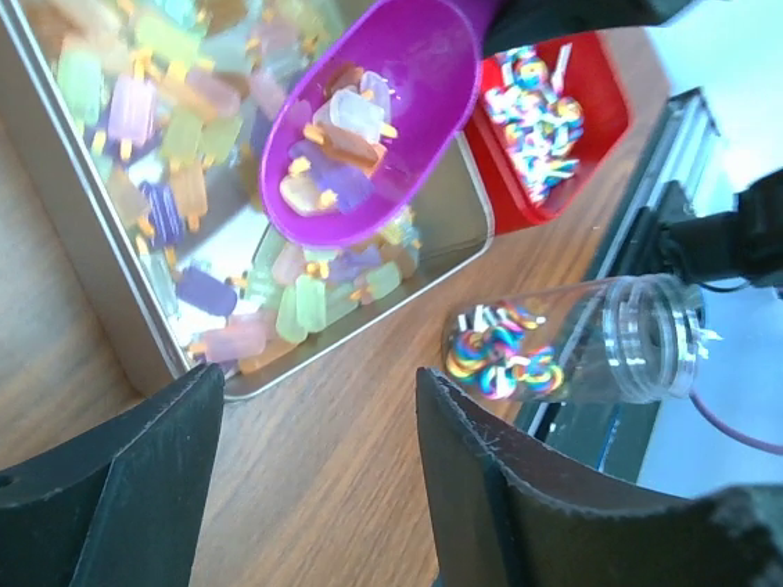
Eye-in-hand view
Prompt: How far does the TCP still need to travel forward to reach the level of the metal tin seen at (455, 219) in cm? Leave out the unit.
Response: 14.6

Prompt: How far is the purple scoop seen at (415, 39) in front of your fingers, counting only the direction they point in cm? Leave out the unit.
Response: 14.0

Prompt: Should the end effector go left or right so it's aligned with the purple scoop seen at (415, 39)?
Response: right

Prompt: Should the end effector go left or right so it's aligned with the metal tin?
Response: right

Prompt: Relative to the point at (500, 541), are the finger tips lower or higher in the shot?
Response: higher

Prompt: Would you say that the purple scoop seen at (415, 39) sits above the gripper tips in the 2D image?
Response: yes

